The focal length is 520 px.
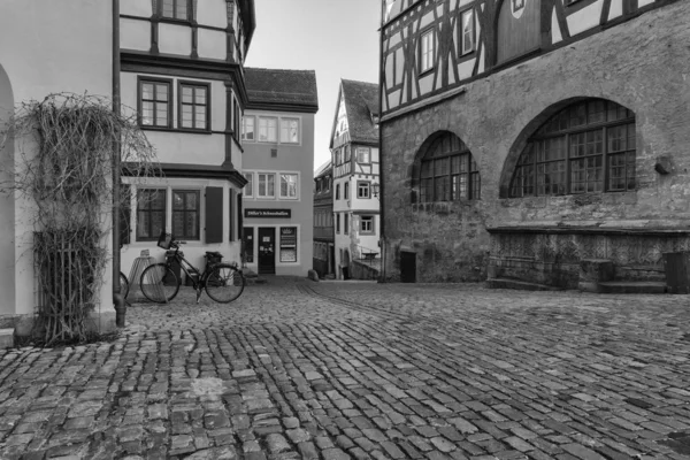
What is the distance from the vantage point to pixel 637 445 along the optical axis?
293 cm

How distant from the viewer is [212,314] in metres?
7.52

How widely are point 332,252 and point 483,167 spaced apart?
29.5 meters

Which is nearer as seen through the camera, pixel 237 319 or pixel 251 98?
pixel 237 319

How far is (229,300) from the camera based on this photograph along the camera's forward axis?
8953mm

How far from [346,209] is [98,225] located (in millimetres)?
33805

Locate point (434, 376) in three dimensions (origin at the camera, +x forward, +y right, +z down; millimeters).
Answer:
(4211, 726, 1194)

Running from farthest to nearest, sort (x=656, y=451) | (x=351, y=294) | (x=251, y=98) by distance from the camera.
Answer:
1. (x=251, y=98)
2. (x=351, y=294)
3. (x=656, y=451)

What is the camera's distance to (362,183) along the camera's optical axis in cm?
3825

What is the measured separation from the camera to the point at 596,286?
965 centimetres

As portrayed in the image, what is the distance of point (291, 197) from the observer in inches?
976

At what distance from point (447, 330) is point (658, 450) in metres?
3.15

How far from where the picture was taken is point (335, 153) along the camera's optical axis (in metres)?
42.0

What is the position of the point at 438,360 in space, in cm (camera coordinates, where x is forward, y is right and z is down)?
(469, 85, 118)

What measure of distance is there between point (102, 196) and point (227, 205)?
9.65m

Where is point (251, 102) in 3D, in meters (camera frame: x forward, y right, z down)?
(23.72, -4.30, -5.83)

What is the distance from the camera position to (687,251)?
8750mm

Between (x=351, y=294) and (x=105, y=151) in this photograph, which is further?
(x=351, y=294)

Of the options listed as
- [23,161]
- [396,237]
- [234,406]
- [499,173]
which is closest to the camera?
[234,406]

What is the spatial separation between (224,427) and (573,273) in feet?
30.3

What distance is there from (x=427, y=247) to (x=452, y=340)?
12.3 m

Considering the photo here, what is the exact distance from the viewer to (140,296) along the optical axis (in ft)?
31.2

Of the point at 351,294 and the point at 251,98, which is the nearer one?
the point at 351,294
